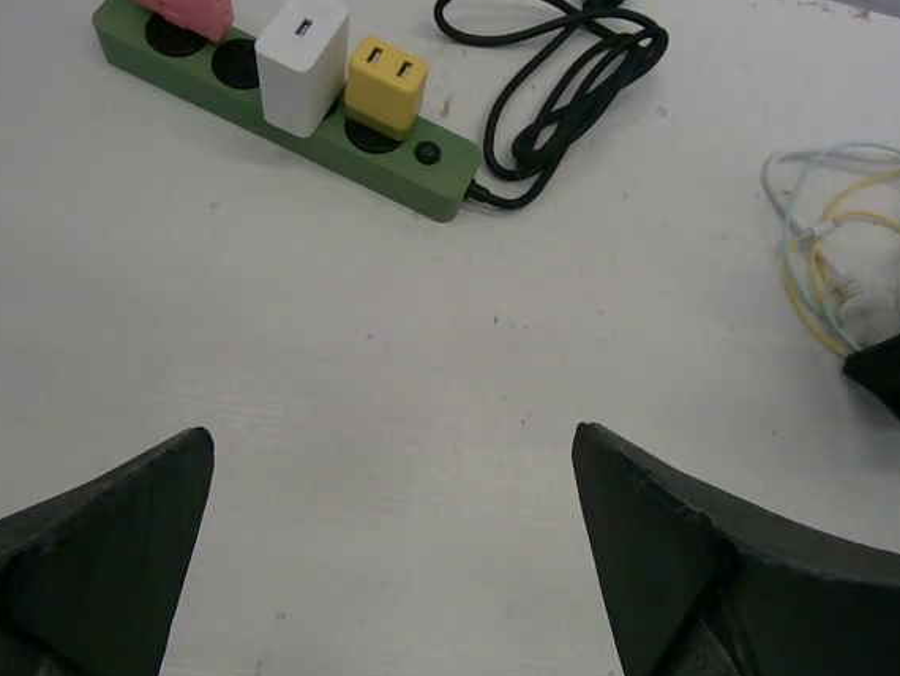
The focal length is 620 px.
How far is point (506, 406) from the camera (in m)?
0.358
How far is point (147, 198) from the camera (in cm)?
36.4
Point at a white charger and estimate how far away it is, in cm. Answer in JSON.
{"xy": [300, 48], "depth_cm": 31.1}
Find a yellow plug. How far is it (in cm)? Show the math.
Position in the image: (389, 76)
Edges: (366, 124), (401, 50)
Size in pixels = √((401 - 366)² + (124 - 50)²) = 82 px
Real size ≈ 4.6 cm
Distance = focal length · real size / size in pixels = 620 · 4.6 / 82 = 34.8 cm
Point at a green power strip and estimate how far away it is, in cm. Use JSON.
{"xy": [430, 185], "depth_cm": 36.5}
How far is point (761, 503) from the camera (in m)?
0.364
